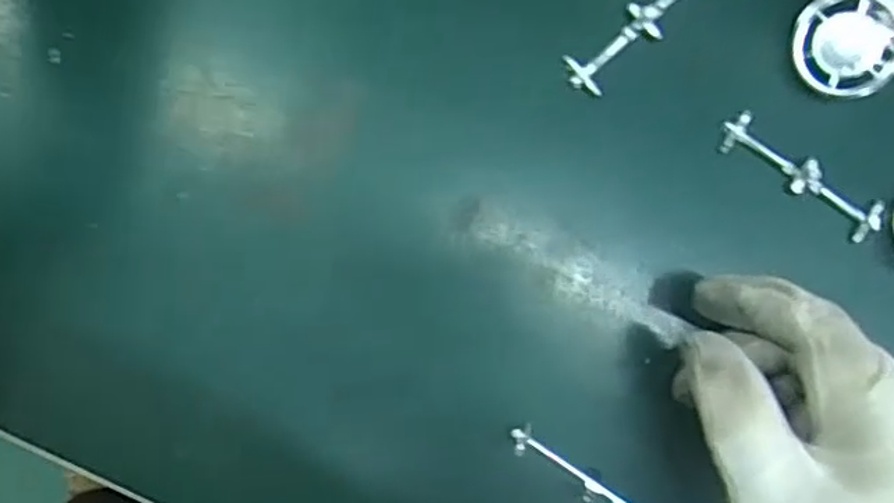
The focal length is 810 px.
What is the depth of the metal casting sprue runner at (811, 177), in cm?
31.4
